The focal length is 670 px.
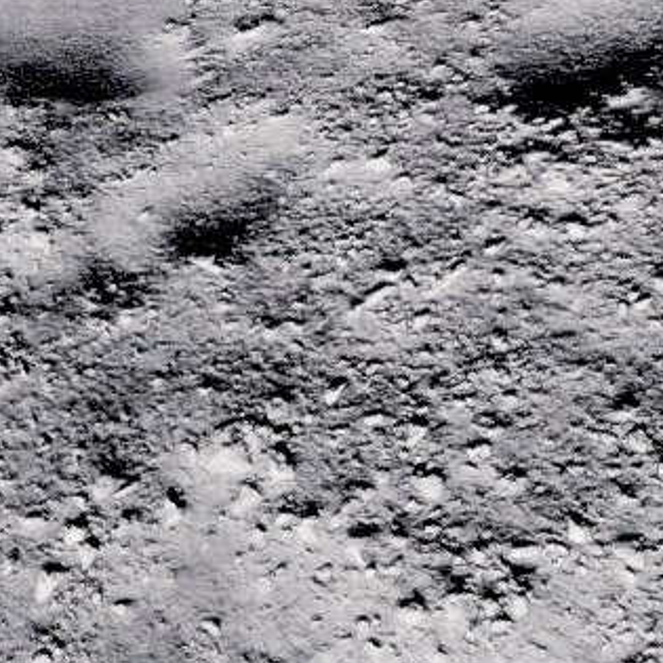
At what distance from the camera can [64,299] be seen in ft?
8.07

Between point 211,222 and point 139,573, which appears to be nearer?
point 139,573

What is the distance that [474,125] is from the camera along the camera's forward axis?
223 cm

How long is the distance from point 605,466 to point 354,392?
27.2 inches

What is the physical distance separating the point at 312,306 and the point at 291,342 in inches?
5.2

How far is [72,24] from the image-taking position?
3347mm

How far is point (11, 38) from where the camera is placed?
3.45 m

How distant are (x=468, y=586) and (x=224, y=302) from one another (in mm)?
1165

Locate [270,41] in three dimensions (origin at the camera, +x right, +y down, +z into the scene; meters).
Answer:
(-0.24, -1.22, 2.81)

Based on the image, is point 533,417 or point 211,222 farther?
point 211,222

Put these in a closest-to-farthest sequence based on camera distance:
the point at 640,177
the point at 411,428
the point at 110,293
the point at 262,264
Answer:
the point at 411,428 < the point at 640,177 < the point at 262,264 < the point at 110,293

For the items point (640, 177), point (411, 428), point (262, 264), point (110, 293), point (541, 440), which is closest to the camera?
point (541, 440)

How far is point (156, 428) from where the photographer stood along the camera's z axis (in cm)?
207

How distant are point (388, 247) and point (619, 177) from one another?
29.0 inches

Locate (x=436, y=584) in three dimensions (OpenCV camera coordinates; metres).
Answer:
(0.25, 0.58, 1.57)

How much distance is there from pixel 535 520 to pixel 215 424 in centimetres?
94

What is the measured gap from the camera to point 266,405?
1.98 m

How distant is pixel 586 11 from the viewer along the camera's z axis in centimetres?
231

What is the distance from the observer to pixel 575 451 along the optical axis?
160 centimetres

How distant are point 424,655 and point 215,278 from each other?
132 cm

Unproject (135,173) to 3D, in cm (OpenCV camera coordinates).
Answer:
(-74, -62, 266)

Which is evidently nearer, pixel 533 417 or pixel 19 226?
pixel 533 417

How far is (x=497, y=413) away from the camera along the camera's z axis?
5.63ft
